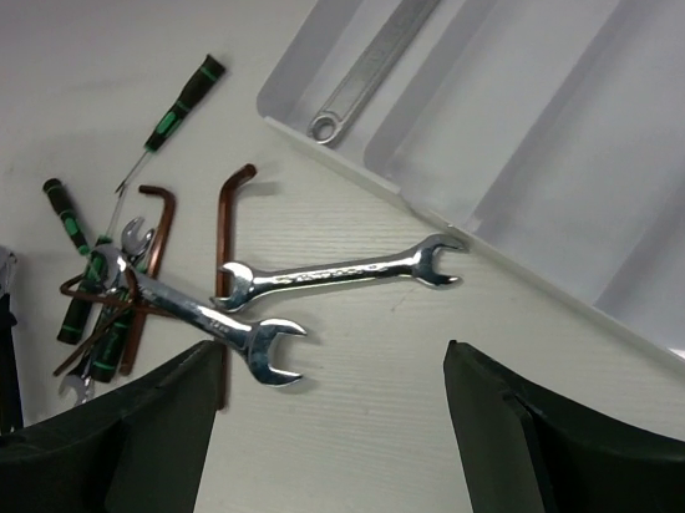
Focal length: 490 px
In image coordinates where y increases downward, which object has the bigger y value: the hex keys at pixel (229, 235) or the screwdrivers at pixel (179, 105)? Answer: The hex keys.
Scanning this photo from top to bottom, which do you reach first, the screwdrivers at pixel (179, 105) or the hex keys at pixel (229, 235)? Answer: The screwdrivers.
